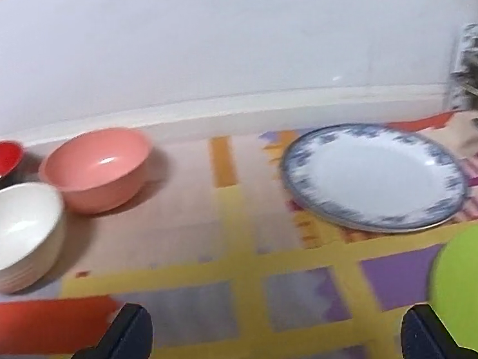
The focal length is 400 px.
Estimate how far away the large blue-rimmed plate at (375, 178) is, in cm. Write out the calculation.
Actual size ≈ 21.4 cm
Edges: (281, 162), (466, 193)
Apparent size = √((466 − 281)² + (193 − 162)²) = 188 px
Depth = focal length × actual size ÷ apparent size = 400 × 21.4 ÷ 188 = 45.5 cm
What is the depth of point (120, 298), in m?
0.311
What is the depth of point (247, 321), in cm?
29.6
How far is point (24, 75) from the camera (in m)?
0.413
